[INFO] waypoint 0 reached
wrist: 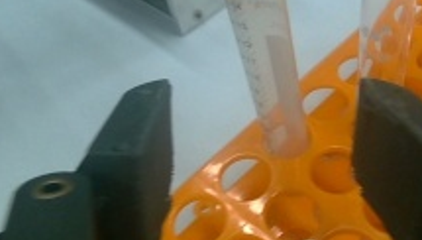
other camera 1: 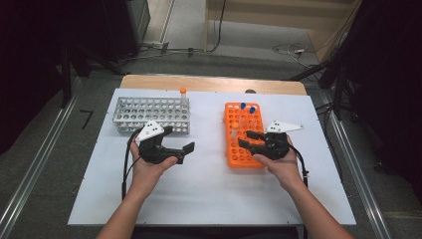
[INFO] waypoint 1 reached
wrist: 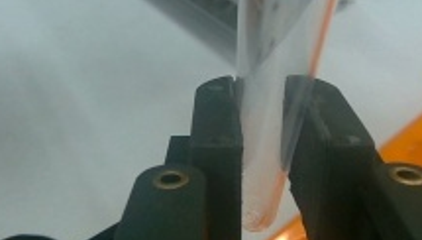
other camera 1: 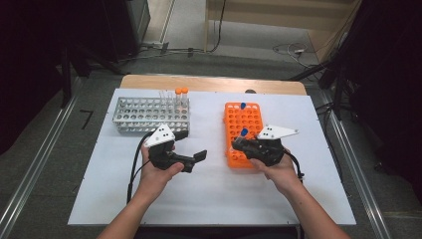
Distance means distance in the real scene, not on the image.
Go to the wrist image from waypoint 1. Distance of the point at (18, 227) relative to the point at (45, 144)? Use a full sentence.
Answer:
The distance separating the point at (45, 144) and the point at (18, 227) is roughly 2.3 inches.
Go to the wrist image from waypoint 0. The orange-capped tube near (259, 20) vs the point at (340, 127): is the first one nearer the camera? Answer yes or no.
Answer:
Yes
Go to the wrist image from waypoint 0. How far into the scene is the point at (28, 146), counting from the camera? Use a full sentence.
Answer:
The range from the camera to the point at (28, 146) is 10.2 inches.
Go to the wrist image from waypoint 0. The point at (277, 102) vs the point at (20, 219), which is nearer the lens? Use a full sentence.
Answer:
When the point at (277, 102) and the point at (20, 219) are compared by distance to the camera, the closer is the point at (20, 219).
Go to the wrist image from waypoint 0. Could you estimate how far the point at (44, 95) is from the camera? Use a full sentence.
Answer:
Measured from the camera, the point at (44, 95) is 11.3 inches away.
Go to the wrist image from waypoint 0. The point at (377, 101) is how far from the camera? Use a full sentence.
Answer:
As far as I can tell, the point at (377, 101) is 3.4 inches from the camera.
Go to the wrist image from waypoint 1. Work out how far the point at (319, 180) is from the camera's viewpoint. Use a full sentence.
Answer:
Looking through the camera, the point at (319, 180) is about 3.1 inches away.
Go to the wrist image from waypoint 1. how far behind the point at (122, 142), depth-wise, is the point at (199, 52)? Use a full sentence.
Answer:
The point at (199, 52) is more remote from the camera than the point at (122, 142) by 1.9 inches.
